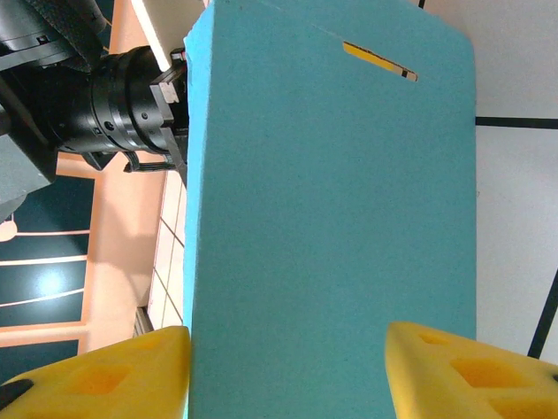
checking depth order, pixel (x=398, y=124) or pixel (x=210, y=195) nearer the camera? pixel (x=210, y=195)
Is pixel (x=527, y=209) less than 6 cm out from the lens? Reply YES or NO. NO
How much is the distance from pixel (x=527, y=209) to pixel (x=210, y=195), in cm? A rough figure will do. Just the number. 13
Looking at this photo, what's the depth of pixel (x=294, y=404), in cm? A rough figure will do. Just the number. 10
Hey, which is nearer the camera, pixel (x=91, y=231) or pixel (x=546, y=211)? pixel (x=546, y=211)
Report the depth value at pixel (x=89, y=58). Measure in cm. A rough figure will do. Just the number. 18
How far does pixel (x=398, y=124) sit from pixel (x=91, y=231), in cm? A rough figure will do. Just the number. 71
